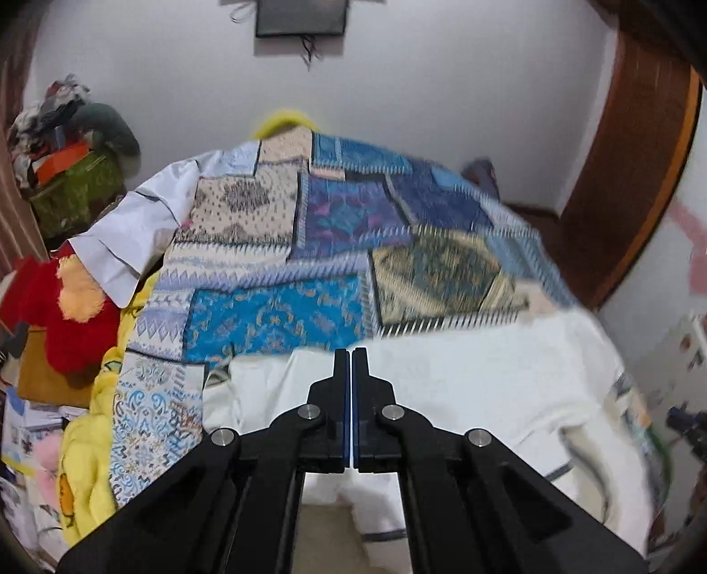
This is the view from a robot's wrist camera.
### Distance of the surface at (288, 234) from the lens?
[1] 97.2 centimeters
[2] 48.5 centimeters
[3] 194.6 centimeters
[2]

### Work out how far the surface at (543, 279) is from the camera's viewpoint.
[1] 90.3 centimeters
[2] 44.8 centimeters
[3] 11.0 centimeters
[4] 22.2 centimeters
[2]

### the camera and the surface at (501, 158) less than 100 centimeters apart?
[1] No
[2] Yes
[1]

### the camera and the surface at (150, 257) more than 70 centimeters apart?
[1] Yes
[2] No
[2]

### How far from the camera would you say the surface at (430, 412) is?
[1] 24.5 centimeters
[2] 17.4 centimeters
[1]

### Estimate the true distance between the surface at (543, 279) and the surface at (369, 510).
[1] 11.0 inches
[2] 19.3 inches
[2]

